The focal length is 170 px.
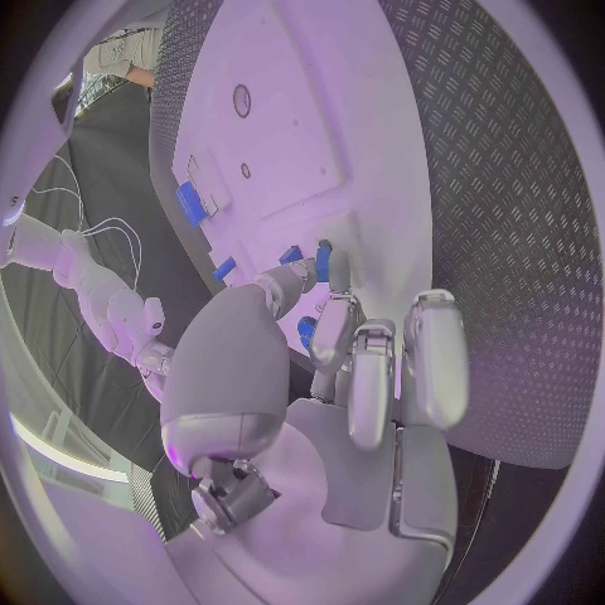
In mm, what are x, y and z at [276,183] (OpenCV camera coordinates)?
(-24, -80, 126)

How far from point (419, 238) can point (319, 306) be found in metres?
0.113

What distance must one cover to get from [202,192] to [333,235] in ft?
0.628

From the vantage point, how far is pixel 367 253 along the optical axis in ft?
0.398

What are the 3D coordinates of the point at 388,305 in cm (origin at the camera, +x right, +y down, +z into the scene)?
(7.1, 0.0, 13.5)

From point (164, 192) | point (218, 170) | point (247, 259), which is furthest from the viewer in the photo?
point (164, 192)

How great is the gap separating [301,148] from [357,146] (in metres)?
0.037

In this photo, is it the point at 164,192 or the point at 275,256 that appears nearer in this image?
the point at 275,256

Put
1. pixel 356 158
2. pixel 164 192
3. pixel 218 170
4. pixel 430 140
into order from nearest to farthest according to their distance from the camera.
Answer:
pixel 430 140
pixel 356 158
pixel 218 170
pixel 164 192

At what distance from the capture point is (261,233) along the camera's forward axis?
184 mm

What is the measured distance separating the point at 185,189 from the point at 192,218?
42mm

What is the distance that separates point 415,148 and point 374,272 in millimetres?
77

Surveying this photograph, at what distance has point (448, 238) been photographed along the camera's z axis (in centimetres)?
8.3

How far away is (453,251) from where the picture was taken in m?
0.085

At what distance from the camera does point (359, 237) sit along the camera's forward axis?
117mm

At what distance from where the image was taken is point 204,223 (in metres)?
0.293

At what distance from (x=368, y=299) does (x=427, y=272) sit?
2.20 inches

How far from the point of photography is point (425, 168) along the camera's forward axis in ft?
0.225

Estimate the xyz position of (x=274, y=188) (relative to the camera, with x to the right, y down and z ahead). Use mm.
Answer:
(-26, -79, 130)

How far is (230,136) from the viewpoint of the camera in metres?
0.125

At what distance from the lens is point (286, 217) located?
14.7cm

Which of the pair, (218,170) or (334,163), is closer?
(334,163)

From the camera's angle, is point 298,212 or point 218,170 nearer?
point 298,212
